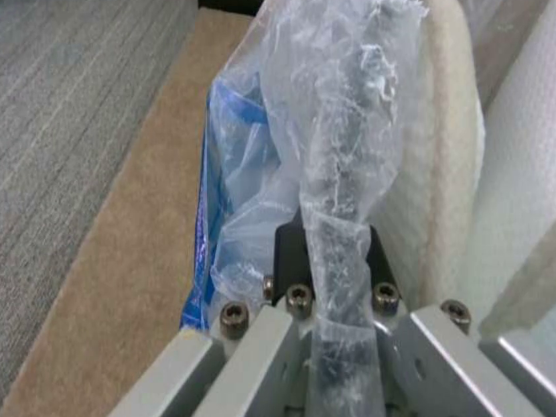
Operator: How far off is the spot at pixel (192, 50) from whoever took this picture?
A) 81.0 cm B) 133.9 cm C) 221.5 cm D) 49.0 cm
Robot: A) 81.0 cm
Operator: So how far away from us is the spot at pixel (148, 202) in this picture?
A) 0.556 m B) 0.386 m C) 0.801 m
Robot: A) 0.556 m
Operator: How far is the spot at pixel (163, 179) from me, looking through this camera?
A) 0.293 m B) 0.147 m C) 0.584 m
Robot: C) 0.584 m
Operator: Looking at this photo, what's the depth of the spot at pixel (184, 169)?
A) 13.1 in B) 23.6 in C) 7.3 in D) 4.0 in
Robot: B) 23.6 in
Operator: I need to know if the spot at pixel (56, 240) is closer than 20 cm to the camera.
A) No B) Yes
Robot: A) No
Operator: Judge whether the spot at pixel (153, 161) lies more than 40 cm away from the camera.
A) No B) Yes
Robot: B) Yes
